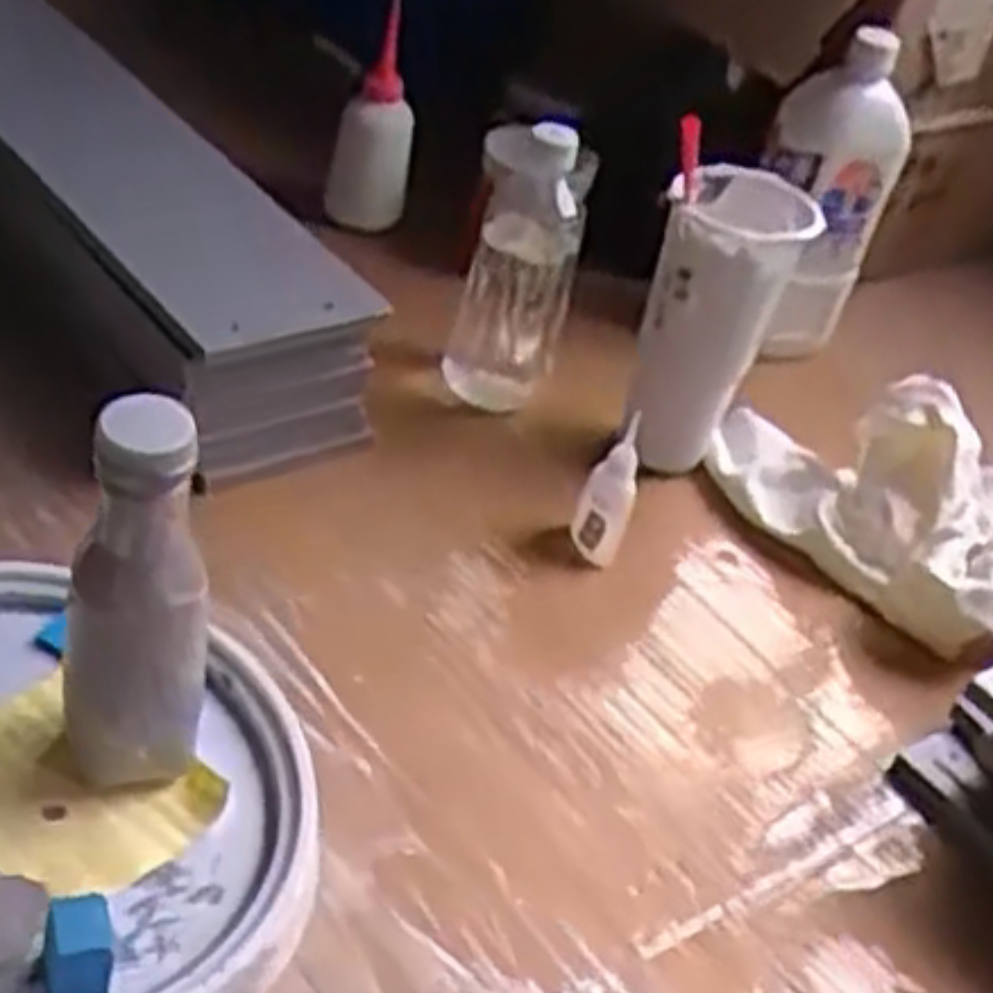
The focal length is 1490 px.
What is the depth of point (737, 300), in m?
0.880
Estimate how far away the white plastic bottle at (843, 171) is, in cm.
100.0
